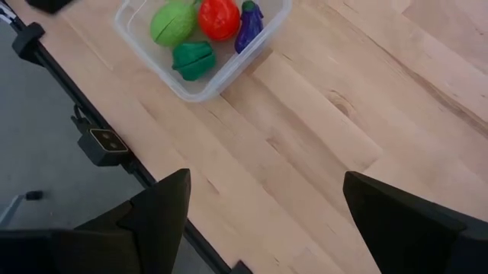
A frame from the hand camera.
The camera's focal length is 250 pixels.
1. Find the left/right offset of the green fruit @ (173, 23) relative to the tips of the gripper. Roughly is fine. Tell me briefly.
10 cm left.
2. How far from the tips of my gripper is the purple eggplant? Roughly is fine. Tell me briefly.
27 cm away.
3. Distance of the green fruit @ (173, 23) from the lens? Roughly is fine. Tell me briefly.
31 cm.
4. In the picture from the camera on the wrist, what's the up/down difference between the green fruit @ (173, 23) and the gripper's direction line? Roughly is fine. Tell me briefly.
Should be 8 cm up.
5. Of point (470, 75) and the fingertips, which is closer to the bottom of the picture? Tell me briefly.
The fingertips are nearer the bottom of the picture than point (470, 75).
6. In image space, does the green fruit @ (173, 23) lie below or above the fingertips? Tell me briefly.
The green fruit @ (173, 23) appears above the fingertips in the image.
